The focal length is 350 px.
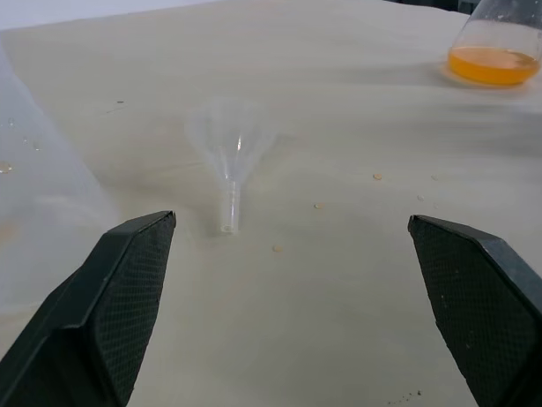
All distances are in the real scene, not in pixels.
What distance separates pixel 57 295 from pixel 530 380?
83mm

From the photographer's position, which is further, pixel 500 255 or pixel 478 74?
pixel 478 74

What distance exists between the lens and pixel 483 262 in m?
0.069

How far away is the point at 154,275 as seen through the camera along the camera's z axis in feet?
0.276

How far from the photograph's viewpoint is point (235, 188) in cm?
20.5

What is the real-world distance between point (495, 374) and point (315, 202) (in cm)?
13.9

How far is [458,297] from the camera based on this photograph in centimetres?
7.6

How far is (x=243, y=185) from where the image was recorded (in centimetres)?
20.7

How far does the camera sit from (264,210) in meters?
0.193

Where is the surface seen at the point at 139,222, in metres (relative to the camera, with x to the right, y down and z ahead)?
(-0.033, 0.005, 0.086)

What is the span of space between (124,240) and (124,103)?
0.864 feet

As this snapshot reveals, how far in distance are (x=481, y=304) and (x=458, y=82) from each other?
1.211 ft

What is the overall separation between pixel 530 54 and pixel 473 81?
52 mm

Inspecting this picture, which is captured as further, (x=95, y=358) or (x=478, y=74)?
(x=478, y=74)

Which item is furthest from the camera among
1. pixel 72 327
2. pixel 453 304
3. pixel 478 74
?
pixel 478 74

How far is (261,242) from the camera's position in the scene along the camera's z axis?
6.85 inches

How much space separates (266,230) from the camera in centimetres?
18.0

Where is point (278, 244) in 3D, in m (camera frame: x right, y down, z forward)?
(0.004, 0.020, 0.173)

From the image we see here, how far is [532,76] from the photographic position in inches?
15.16

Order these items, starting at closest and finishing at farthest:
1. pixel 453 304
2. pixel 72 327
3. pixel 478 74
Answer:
pixel 72 327, pixel 453 304, pixel 478 74

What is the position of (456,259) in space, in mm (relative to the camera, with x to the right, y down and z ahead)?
(42, 13, 78)

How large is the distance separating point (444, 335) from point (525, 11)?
38.2 cm
